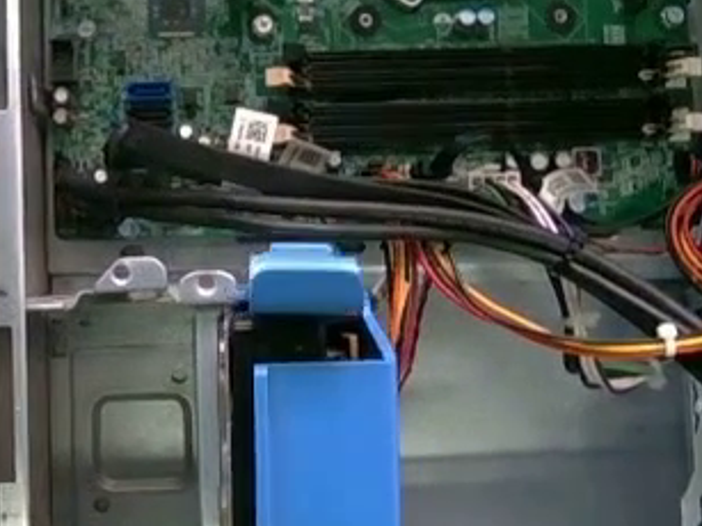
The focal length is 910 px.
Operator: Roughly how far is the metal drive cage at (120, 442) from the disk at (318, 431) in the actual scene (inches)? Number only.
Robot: 9.3
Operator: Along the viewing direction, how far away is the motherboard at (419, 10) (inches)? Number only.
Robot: 13.7
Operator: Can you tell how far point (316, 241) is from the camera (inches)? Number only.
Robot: 10.6
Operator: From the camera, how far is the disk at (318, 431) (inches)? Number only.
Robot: 4.9
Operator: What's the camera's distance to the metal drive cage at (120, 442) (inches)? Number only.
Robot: 13.4
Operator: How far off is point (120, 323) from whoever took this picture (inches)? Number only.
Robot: 13.4
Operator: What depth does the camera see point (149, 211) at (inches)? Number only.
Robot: 10.8
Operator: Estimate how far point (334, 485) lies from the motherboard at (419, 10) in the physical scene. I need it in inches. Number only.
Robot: 10.2
